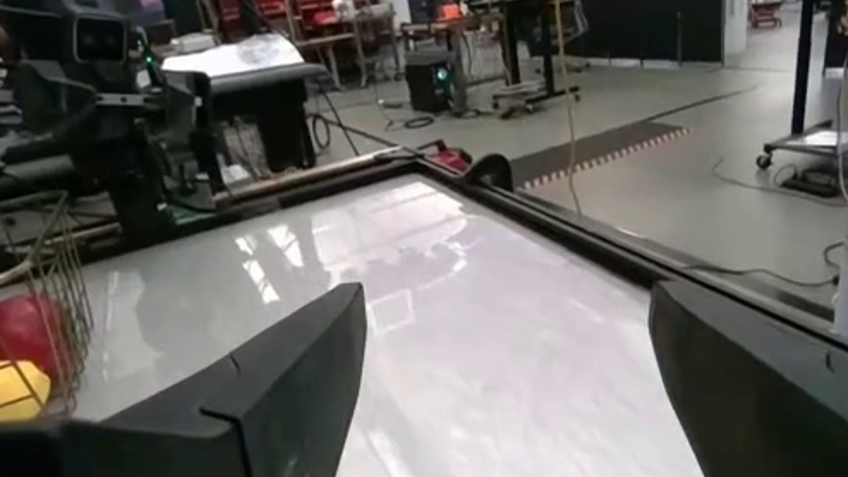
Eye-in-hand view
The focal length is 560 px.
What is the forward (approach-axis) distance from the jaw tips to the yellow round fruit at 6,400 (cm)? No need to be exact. 19 cm
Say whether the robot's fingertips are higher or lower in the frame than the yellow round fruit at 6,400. higher
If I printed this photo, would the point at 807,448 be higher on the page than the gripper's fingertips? nope
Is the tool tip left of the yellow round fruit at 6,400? nope
